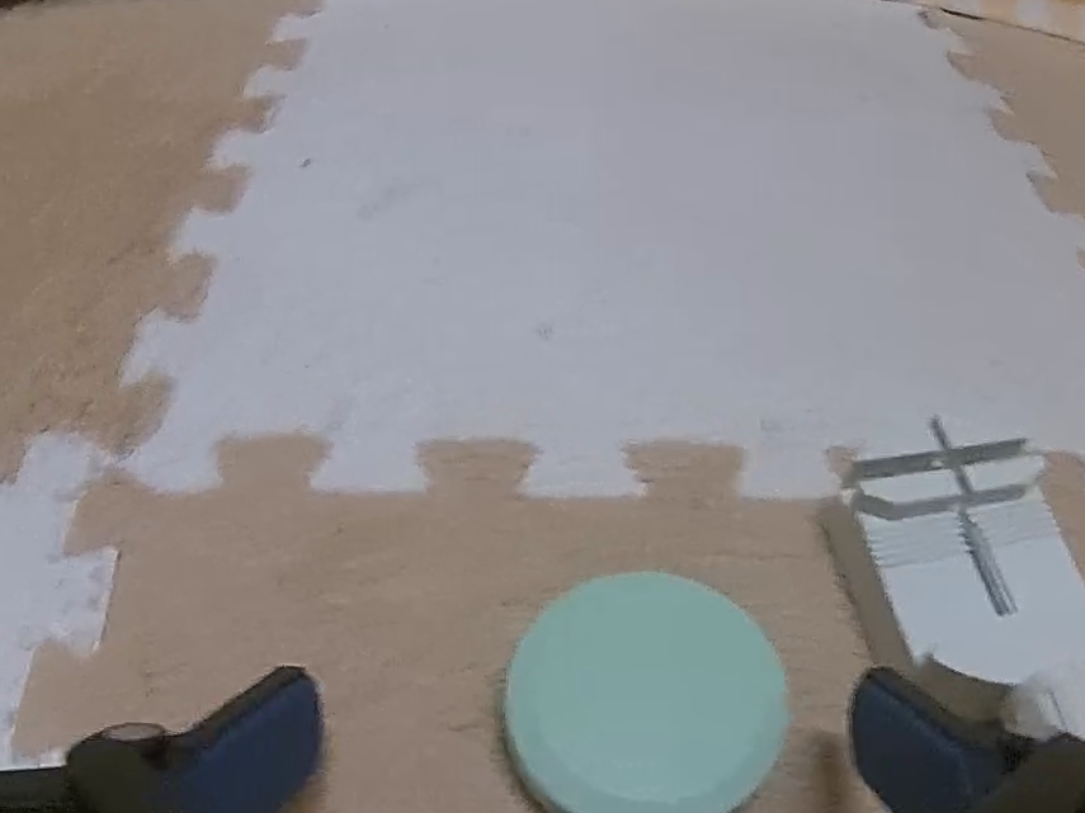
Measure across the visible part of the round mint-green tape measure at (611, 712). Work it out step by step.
True span ≈ 5.0 cm
Endpoints: (504, 722), (786, 697)
Span in the image = √((786 − 504)² + (722 − 697)²) = 283 px
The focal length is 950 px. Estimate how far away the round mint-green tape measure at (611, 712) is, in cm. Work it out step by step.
Depth = focal length × true span / span in the image = 950 × 5.0 / 283 = 16.8 cm
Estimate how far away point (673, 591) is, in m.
0.174
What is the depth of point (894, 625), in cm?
17.4
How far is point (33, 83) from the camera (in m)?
0.310
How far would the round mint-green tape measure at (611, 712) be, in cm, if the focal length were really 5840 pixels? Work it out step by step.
Depth = focal length × true span / span in the image = 5840 × 5.0 / 283 = 103.2 cm
